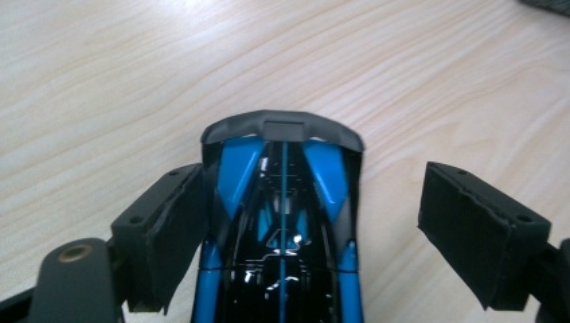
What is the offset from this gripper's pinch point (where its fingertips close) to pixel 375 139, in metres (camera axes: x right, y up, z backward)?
(0.041, 0.020, -0.051)

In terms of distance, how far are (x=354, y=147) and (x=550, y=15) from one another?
229mm

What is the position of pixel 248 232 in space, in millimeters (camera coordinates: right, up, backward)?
(-13, -24, -100)

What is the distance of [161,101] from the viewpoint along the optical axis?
0.161 meters

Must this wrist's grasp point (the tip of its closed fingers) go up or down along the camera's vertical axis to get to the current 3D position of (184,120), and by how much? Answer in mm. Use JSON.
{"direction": "up", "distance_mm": 30}

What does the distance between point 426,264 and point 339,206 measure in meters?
0.070

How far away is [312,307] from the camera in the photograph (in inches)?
3.68

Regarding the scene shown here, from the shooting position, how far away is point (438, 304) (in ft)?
0.441

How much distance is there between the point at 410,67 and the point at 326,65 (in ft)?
0.184

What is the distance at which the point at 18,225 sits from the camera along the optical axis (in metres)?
0.130

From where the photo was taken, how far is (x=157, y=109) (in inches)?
6.26

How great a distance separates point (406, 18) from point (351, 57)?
59 millimetres

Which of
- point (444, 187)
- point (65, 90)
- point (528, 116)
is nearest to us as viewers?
point (444, 187)

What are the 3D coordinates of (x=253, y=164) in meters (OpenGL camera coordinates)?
(-0.012, -0.001, -0.106)

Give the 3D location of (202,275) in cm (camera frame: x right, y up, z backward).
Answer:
(-2.7, -3.7, -9.5)

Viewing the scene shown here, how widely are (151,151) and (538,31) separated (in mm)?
277

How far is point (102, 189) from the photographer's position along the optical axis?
5.51 inches

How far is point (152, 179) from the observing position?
0.473 ft

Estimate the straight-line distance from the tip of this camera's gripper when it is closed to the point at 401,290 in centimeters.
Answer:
7.2

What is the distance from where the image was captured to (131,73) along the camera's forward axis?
166 millimetres

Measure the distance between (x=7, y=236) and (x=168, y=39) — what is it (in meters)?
0.129

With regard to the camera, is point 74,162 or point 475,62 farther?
point 475,62

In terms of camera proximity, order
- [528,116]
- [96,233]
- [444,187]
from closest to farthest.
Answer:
[444,187] < [96,233] < [528,116]

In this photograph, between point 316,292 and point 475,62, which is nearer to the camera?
point 316,292

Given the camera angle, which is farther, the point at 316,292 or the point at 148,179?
the point at 148,179

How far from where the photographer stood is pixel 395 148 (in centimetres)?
16.4

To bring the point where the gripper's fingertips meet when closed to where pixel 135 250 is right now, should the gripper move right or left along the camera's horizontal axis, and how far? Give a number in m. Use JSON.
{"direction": "left", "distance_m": 0.043}
